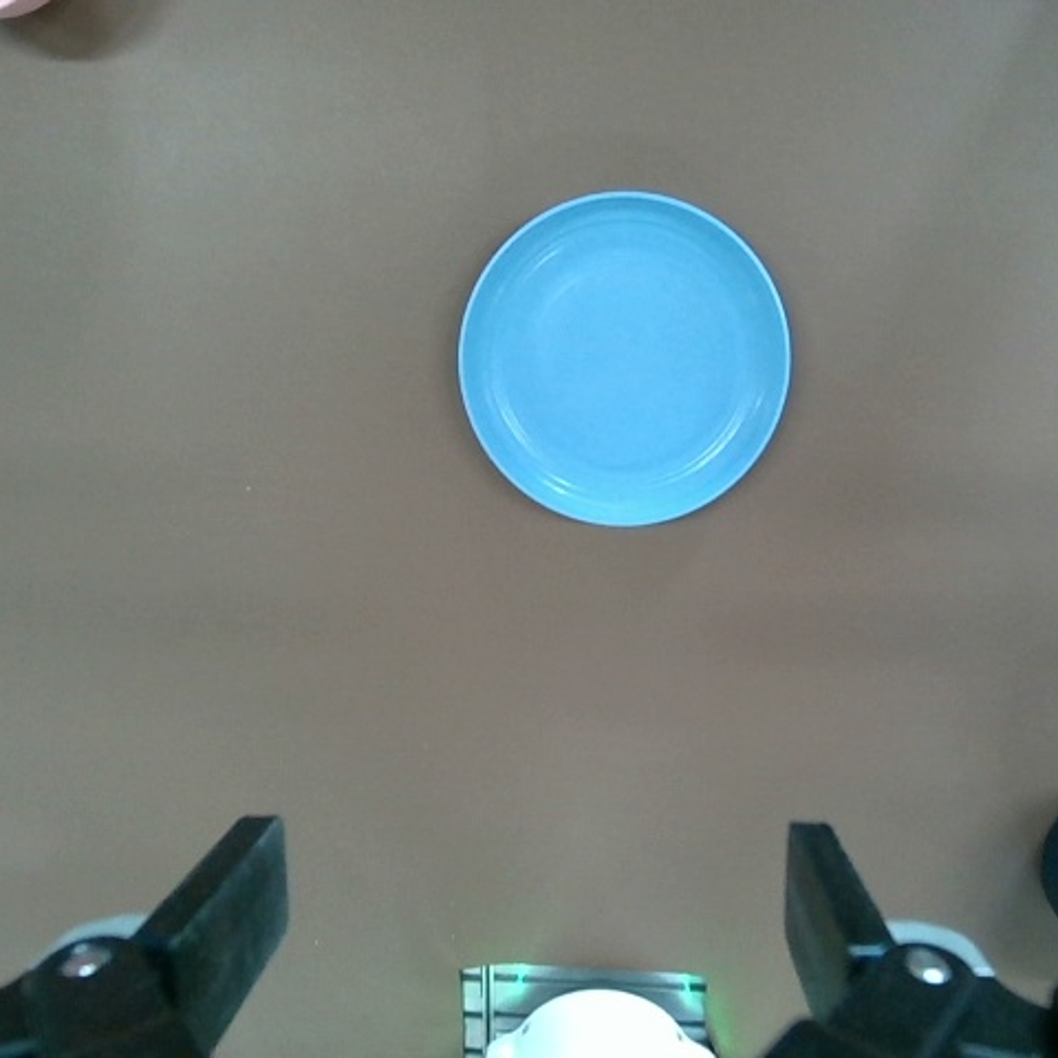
Input: How wide is the blue plate from the gripper's point of view?
Output: 20.1 centimeters.
Input: camera to the blue plate distance pls
Output: 52.7 centimeters.
